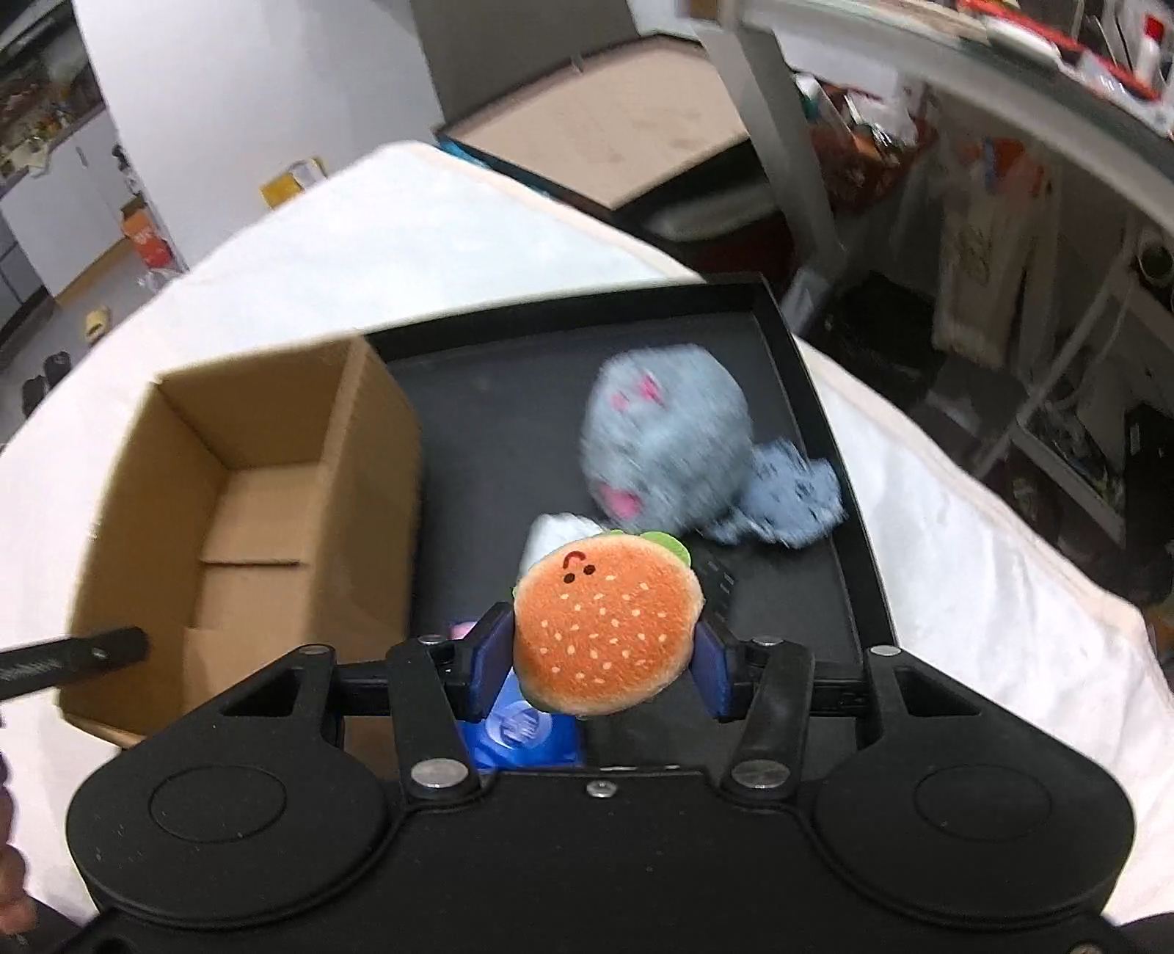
(1) If the picture were mirrored top-to-bottom, would the grey plush at pixel (665, 441) then sit nearer the top edge than the blue tissue pack? Return JSON.
Solution: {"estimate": "no"}
(2) If the image were flipped left-to-right, on which side of the plush hamburger would the small denim plush at pixel (793, 503) be, right or left? Return JSON.
Solution: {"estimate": "left"}
(3) Sweeping your gaze from the left side of the picture, which of the plush hamburger or the small denim plush at pixel (793, 503) would you notice later? Return JSON.
Solution: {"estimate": "the small denim plush"}
(4) In 'the plush hamburger is ___ the camera than the grey plush at pixel (665, 441)', which phrase, farther from or closer to, would make the sentence wrong? Return JSON.
Solution: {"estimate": "farther from"}
(5) Does the plush hamburger miss out on being the less distant of it and the grey plush at pixel (665, 441) from the lens? Return JSON.
Solution: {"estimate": "no"}
